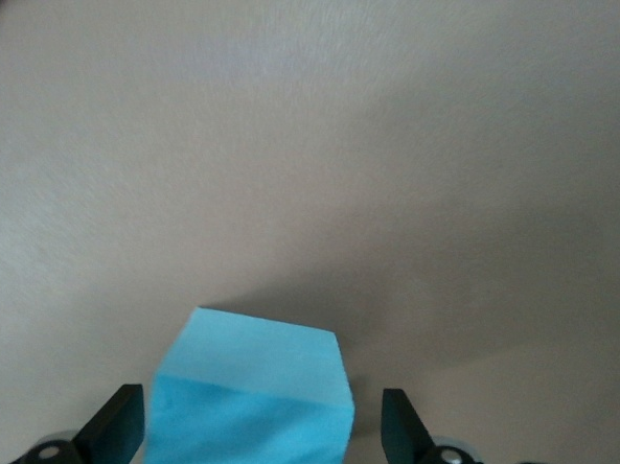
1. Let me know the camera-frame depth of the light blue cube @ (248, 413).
4.7in.
